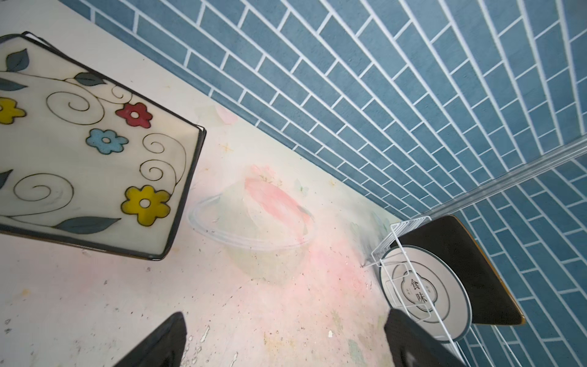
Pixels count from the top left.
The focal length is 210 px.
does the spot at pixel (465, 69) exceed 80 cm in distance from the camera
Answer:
Nope
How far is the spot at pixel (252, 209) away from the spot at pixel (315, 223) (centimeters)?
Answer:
16.3
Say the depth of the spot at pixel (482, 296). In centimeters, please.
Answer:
38.3
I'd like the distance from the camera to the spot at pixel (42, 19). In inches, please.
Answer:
11.9
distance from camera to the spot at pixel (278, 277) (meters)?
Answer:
0.338
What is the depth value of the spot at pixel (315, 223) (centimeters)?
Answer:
46.8
